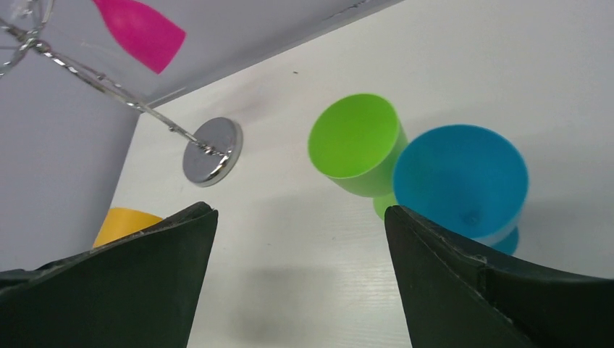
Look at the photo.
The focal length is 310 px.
Is the gripper going to be short of the green cup at (357, 137) even after moving 320 mm in the direction it points?
A: No B: Yes
=> A
How big is the gap between the gripper tips and the blue cup at (461, 173)?
A: 180 mm B: 349 mm
=> A
Sideways, where's the green cup at (357, 137) compared to the fingertips?
A: 54 mm to the right B: 54 mm to the left
=> A
